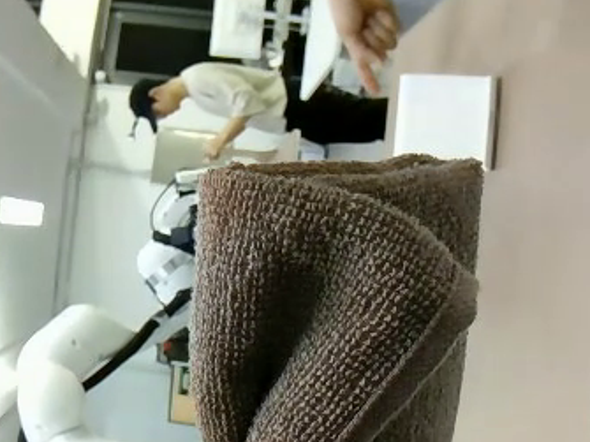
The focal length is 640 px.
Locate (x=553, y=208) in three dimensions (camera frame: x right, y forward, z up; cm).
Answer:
(23.6, 55.5, 1.5)

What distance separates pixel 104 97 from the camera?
5.322 m

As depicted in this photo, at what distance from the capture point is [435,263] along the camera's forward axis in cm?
11.8

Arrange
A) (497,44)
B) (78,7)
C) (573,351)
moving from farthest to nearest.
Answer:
(78,7) → (497,44) → (573,351)

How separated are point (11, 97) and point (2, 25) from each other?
20.66 inches

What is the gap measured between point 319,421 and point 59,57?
17.174 feet

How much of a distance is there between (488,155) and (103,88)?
16.721ft

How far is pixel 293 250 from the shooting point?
122 millimetres

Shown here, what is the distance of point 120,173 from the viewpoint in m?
5.329

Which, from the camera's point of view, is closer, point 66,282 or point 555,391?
point 555,391

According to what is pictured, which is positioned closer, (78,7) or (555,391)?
(555,391)

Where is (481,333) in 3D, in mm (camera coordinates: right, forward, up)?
(204, 672, -118)

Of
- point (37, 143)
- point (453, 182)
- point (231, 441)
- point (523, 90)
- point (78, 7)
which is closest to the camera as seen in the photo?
point (231, 441)

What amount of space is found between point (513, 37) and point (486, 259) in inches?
9.72

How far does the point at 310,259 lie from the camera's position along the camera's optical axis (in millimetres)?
122

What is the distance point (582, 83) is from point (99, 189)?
514.5 cm

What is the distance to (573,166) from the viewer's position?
52.7 centimetres

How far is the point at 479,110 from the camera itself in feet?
2.261

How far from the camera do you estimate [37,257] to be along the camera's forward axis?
4.683m

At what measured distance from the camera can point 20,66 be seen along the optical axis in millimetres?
3975

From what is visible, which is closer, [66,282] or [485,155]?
[485,155]

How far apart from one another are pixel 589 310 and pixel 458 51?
46.1 centimetres

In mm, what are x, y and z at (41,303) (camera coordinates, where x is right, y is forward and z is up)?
(-1992, 4766, -632)
